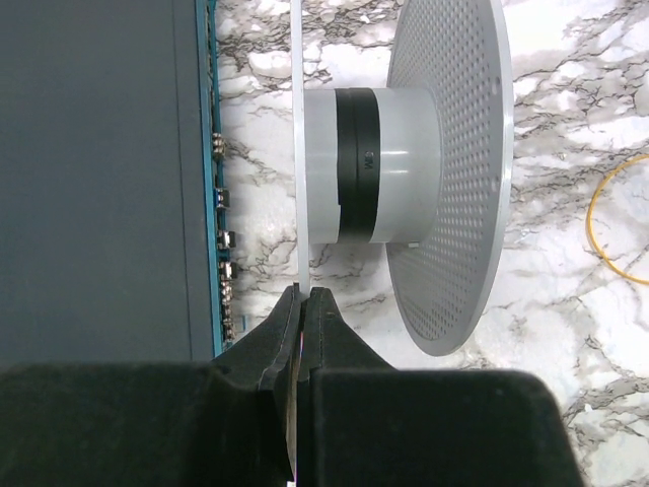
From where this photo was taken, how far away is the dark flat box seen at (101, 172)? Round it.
Approximately 27 cm.
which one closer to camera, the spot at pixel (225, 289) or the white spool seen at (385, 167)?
The white spool seen at (385, 167).
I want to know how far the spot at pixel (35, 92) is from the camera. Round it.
Approximately 27 cm.
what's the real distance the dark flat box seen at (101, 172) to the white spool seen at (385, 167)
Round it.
Approximately 20 cm.
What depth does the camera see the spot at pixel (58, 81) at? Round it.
Approximately 27 cm.
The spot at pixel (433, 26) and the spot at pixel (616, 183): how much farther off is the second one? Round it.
Approximately 15 cm.
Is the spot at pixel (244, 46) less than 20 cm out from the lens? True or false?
False.
